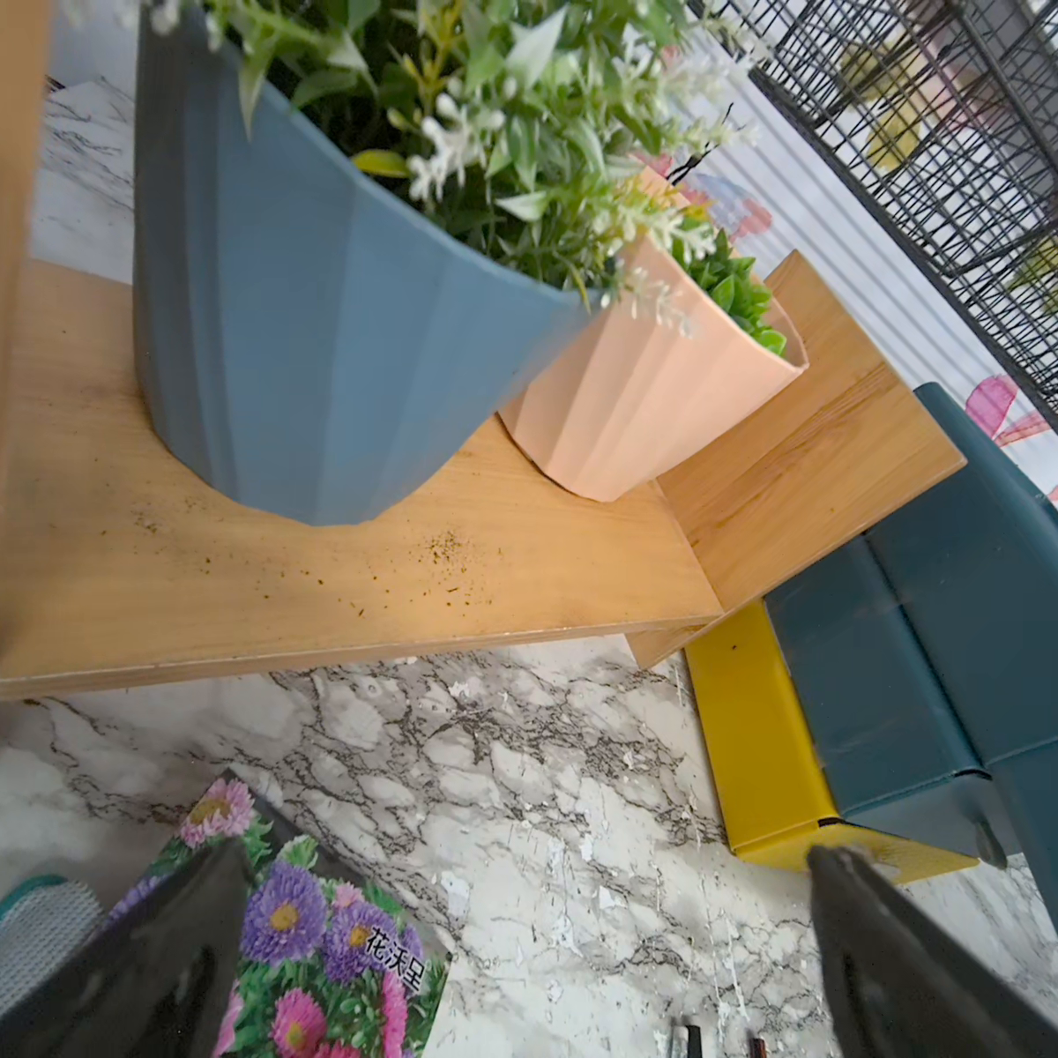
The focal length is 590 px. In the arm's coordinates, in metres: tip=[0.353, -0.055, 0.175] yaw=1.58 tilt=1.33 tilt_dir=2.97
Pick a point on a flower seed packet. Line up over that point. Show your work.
Flower seed packet: pixel (327, 952)
Going straight down, the gripper lands at: (239, 1026)
Gap right in the image ≈ 0.023 m
Gap up in the image ≈ 0.022 m
Image right, in the arm's axes = (cos(yaw), sin(yaw)) = (cos(1.58), sin(1.58)) = (-0.009, 1.000)
Image up, in the arm's axes = (-sin(yaw), cos(yaw)) = (-1.000, -0.009)
Move = gap right * image right + gap up * image up = 0.023 * (-0.009, 1.000) + 0.022 * (-1.000, -0.009) = (-0.022, 0.023) m
Goal = tip + move = (0.353, -0.055) + (-0.022, 0.023) = (0.331, -0.032) m
Distance to move = sqrt((-0.022)^2 + 0.023^2) = 0.032 m
Lined up already (within 0.02 m)? 0.032 >= 0.02, so no
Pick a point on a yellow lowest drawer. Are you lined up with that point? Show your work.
Yellow lowest drawer: pixel (758, 732)
Going straight down, the gripper lands at: (239, 1026)
Gap right in the image ≈ 0.255 m
Gap up in the image ≈ 0.155 m
Image right, in the arm's axes = (cos(yaw), sin(yaw)) = (cos(1.58), sin(1.58)) = (-0.009, 1.000)
Image up, in the arm's axes = (-sin(yaw), cos(yaw)) = (-1.000, -0.009)
Move = gap right * image right + gap up * image up = 0.255 * (-0.009, 1.000) + 0.155 * (-1.000, -0.009) = (-0.157, 0.254) m
Goal = tip + move = (0.353, -0.055) + (-0.157, 0.254) = (0.196, 0.199) m
Distance to move = sqrt((-0.157)^2 + 0.254^2) = 0.299 m
Lined up (within 0.02 m)? 0.299 >= 0.02, so no
